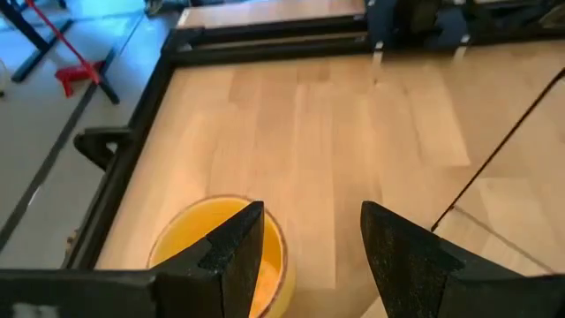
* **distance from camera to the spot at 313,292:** 0.26 m
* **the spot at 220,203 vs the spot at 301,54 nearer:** the spot at 220,203
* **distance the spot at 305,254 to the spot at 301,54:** 0.30 m
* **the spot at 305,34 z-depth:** 0.45 m
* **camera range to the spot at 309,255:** 0.28 m
